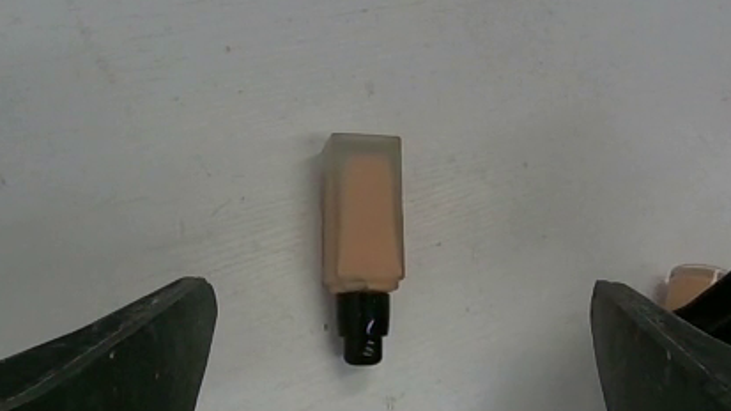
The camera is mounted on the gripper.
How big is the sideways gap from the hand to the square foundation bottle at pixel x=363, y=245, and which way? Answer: 2.1 centimeters to the left
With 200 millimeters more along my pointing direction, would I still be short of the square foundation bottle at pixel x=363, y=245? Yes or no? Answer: no
